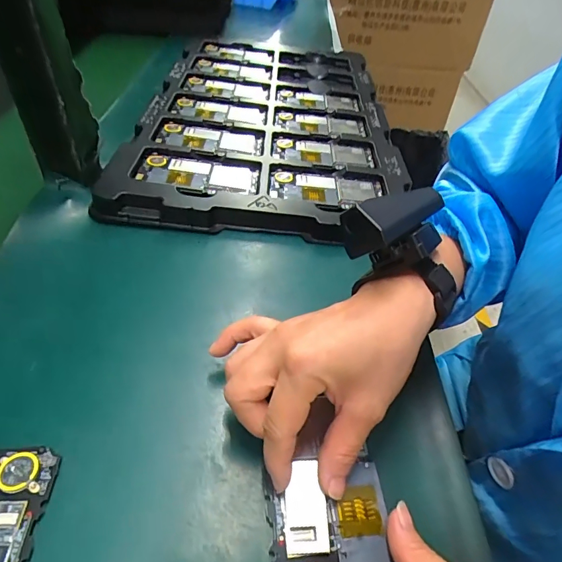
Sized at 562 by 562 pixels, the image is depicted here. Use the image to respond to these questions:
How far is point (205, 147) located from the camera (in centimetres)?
48.4

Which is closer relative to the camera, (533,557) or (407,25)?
(533,557)

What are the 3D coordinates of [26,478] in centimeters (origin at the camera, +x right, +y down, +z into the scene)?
(-13.9, 10.8, 21.9)

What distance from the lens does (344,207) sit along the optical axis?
1.402 feet

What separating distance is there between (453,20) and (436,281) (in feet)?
5.202

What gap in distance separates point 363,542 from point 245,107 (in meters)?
0.547

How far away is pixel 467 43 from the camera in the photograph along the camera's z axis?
1.460m

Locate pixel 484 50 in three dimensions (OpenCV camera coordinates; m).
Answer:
(0.742, -0.841, 1.468)

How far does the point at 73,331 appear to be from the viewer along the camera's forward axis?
0.308 m

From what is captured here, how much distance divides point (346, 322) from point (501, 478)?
0.515ft

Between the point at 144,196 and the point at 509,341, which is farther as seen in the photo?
the point at 144,196

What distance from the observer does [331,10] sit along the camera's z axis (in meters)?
1.390

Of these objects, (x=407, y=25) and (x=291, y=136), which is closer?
(x=291, y=136)

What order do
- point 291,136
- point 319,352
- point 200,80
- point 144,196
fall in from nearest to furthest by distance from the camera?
point 319,352
point 144,196
point 291,136
point 200,80

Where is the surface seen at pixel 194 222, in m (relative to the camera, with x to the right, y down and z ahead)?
(-0.084, -0.056, 0.386)

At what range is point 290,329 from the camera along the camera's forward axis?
223 millimetres

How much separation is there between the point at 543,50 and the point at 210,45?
1369 mm

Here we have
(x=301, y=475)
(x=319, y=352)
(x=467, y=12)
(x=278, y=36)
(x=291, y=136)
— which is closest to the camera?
(x=319, y=352)

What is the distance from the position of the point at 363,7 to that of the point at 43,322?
156.0 cm

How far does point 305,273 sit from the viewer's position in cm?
36.8

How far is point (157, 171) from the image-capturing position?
42.9 cm

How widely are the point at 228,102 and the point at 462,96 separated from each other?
1379 mm

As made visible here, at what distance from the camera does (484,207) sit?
10.69 inches
